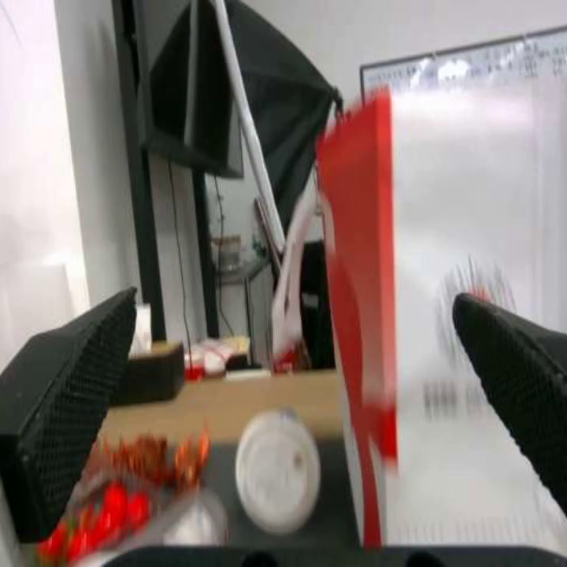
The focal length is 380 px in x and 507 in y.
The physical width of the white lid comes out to 8.8 centimetres.
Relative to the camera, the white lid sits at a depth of 39.8 centimetres.
